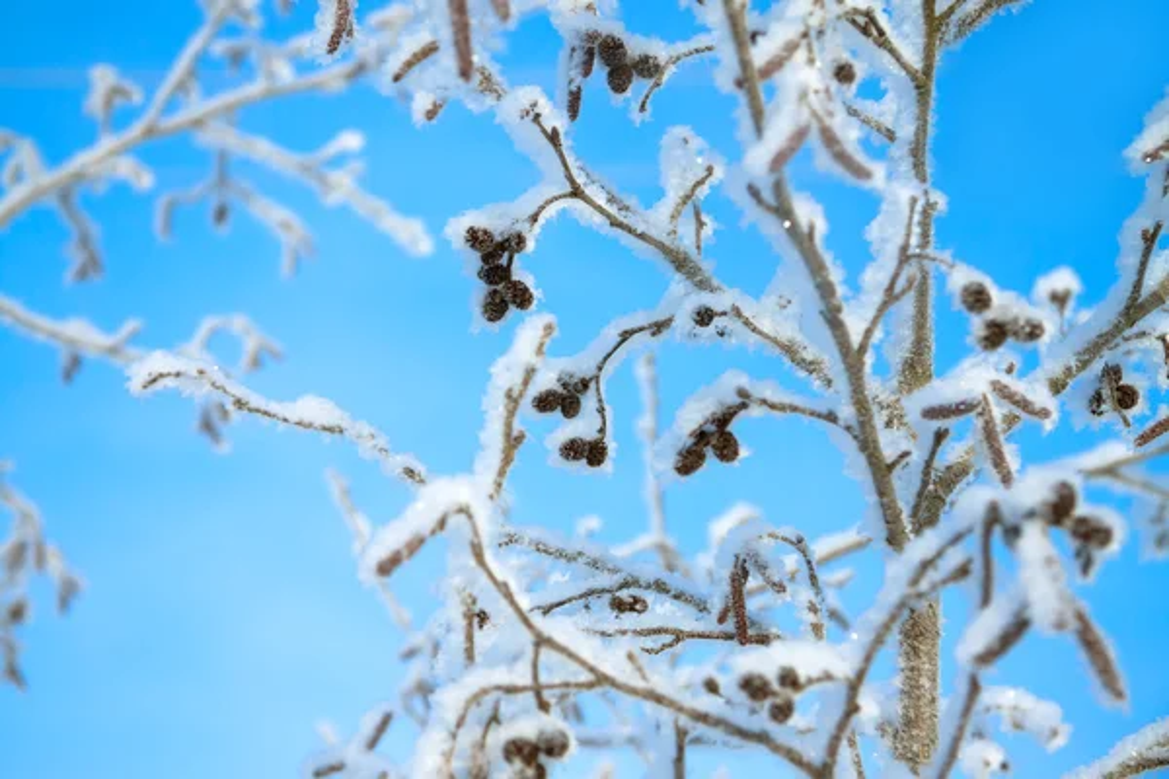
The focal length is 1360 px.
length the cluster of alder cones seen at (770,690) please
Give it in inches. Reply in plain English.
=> Estimated 2.8 inches.
